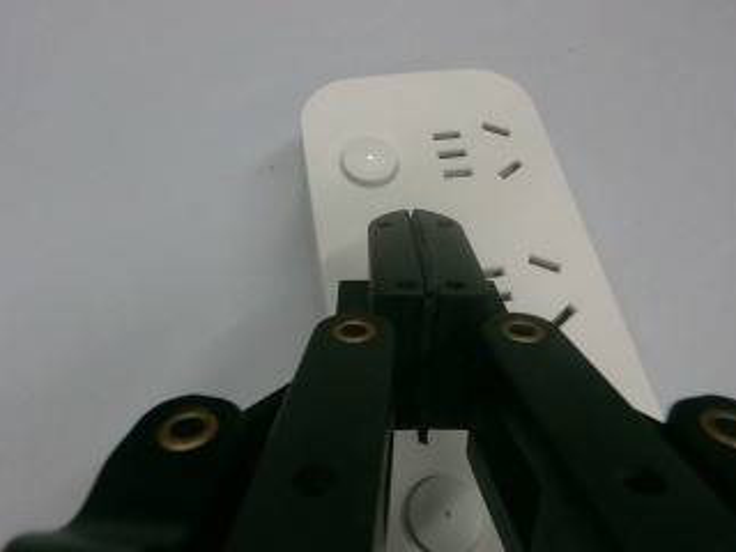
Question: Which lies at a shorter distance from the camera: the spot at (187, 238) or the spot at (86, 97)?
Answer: spot at (187, 238)

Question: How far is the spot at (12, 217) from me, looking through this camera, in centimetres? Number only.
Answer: 15.7

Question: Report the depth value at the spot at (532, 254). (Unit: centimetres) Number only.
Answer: 12.4

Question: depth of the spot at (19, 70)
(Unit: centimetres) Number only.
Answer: 18.7

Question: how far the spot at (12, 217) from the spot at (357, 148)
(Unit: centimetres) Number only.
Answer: 11.2

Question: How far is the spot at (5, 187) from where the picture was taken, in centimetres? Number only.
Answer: 16.2

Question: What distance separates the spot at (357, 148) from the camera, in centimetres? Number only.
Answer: 13.5

